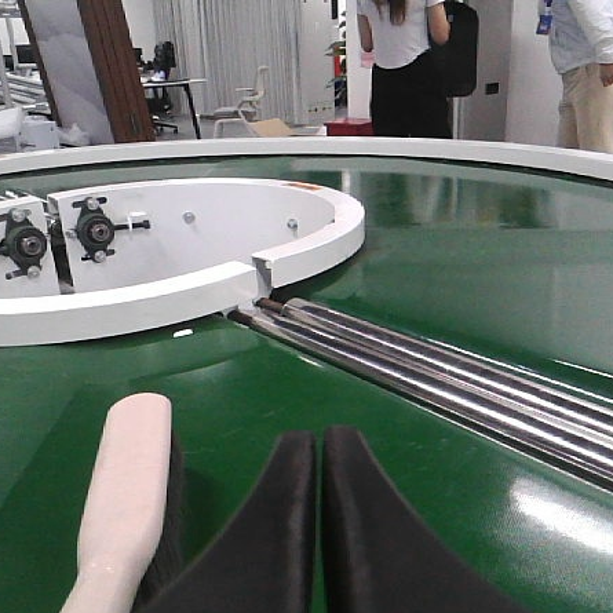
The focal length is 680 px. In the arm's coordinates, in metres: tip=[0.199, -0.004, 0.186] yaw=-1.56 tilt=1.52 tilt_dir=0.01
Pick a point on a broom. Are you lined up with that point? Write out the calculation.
Broom: pixel (127, 496)
Going straight down, the gripper lands at: (312, 477)
Error right in the picture ≈ -0.087 m
Error up in the picture ≈ 0.156 m, after correcting for the viewing angle (in raw pixels, the point is below the landing spot)
Picture right, in the arm's axes = (cos(yaw), sin(yaw)) = (cos(-1.56), sin(-1.56)) = (0.011, -1.000)
Picture up, in the arm's axes = (-sin(yaw), cos(yaw)) = (1.000, 0.011)
Move = error right × picture right + error up × picture up = -0.087 × (0.011, -1.000) + 0.156 × (1.000, 0.011) = (0.155, 0.089) m
New position = tip + move = (0.199, -0.004) + (0.155, 0.089) = (0.354, 0.085) m
Length of the move = √(0.155² + 0.089²) = 0.179 m
Lined up (within 0.02 m)? 0.179 ≥ 0.02, so no
